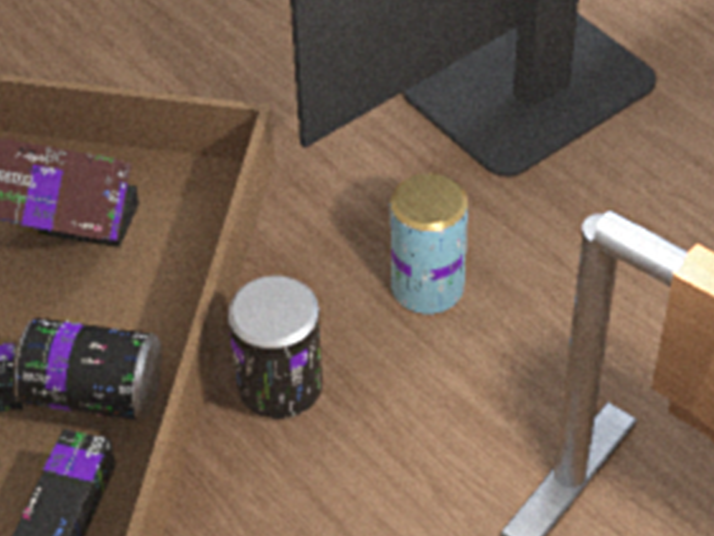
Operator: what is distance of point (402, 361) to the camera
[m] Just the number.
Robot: 1.47
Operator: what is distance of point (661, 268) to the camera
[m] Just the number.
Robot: 1.11
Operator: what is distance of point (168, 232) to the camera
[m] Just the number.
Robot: 1.56
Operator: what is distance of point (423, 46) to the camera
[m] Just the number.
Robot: 1.51
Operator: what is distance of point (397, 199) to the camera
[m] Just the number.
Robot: 1.42
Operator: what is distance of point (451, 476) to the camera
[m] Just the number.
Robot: 1.39
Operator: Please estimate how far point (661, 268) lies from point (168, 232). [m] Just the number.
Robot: 0.59
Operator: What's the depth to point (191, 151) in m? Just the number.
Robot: 1.62
